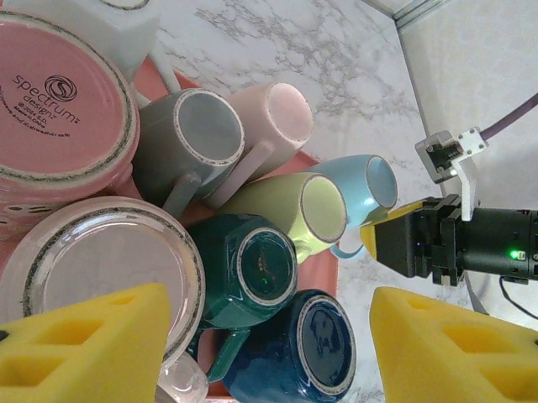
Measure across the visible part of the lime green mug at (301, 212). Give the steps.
Real size ≈ 8.7 cm
Opposite edges: (254, 182), (339, 237)
Size in pixels = √((339 - 254)² + (237 - 182)²) = 101 px
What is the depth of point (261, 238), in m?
0.201
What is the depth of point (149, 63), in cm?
29.7
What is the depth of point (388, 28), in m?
0.723
